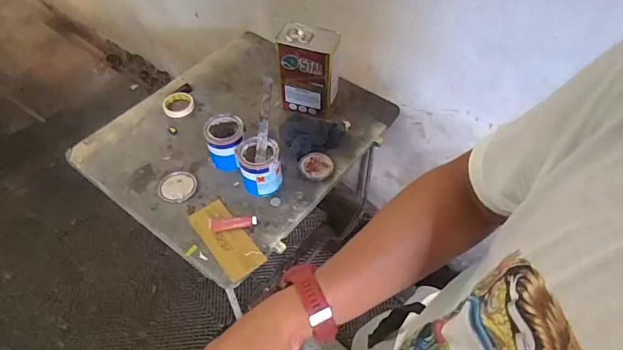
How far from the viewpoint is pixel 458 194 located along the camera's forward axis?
42.0 centimetres

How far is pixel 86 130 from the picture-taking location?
2.144 metres

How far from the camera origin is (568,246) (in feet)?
0.850

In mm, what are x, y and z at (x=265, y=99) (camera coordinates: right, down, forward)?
(-118, -196, 1075)

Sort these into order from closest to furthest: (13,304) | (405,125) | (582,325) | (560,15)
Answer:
(582,325) < (560,15) < (405,125) < (13,304)

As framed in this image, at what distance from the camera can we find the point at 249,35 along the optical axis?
1.582m

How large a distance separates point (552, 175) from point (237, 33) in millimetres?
1619

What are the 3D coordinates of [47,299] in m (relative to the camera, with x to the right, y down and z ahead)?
(-0.998, 0.470, 1.611)

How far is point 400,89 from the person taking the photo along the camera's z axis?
4.324 ft

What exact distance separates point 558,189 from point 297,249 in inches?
58.61

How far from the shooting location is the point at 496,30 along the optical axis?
3.262 feet

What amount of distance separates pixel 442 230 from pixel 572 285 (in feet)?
0.592

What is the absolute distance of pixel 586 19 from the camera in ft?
2.680

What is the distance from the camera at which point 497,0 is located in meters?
0.948

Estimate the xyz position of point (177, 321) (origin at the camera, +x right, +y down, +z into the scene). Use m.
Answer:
(-0.483, 0.529, 1.539)

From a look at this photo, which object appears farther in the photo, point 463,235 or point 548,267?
point 463,235

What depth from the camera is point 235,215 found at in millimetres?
1082

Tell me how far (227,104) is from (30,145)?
126.7 cm

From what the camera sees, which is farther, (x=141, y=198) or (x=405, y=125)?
(x=405, y=125)

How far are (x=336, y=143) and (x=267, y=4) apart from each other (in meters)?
0.584

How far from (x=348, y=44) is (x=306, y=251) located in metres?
0.876

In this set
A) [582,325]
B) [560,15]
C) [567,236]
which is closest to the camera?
[582,325]
